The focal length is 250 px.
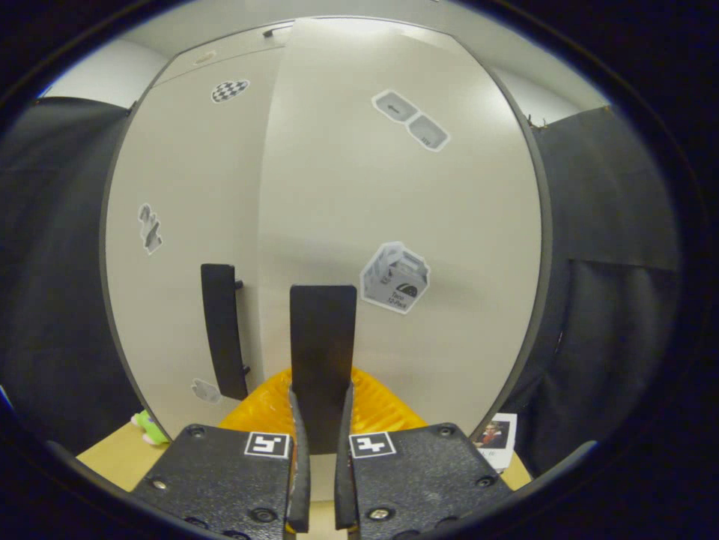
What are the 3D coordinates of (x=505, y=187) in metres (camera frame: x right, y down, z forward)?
(0.120, -0.074, 0.156)

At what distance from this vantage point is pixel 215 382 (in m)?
0.209

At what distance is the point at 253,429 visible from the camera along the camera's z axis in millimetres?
62

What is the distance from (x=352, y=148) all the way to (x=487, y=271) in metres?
0.139

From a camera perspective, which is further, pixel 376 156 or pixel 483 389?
pixel 483 389

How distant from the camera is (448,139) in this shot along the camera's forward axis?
14.4 centimetres

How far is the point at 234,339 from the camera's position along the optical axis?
0.556ft

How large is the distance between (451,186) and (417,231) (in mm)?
46

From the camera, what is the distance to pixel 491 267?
16.8cm

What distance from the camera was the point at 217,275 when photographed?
0.160 meters

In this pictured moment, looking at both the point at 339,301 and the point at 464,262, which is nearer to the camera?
the point at 339,301

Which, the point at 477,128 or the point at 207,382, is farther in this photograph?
the point at 207,382

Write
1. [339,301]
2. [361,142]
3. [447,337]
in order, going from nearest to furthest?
[339,301], [361,142], [447,337]

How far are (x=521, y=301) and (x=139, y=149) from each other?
45.2cm

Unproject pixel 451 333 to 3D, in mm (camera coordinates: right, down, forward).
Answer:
(76, 56, 177)

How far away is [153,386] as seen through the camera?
0.206 metres

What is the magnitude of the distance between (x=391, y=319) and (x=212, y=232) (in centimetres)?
17.5

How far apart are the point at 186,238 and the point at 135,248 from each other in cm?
8.1

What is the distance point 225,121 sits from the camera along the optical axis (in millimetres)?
172

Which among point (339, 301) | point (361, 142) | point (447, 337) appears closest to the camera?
point (339, 301)

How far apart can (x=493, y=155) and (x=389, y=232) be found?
0.118 m

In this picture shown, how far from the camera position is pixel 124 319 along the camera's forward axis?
18.7cm

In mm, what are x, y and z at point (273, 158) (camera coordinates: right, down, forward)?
(-54, -86, 138)
